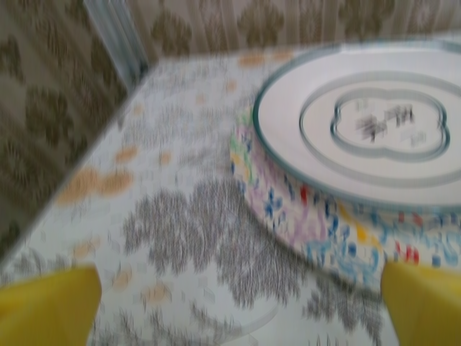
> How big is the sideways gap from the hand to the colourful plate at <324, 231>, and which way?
For the fingers to line up with the colourful plate at <324, 231>, the hand should shift 5.3 cm to the right.
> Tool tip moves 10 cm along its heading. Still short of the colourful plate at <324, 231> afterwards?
no
